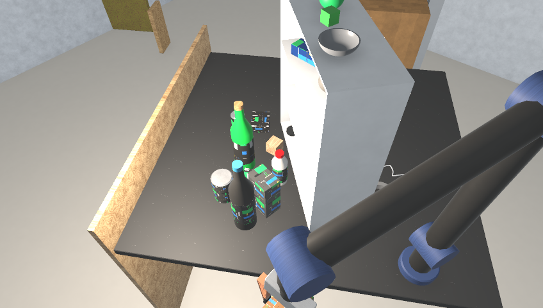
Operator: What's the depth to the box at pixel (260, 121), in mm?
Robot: Its depth is about 1431 mm.
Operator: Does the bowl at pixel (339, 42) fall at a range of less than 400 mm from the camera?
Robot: nope
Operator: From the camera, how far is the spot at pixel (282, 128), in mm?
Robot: It's roughly 1440 mm from the lens.
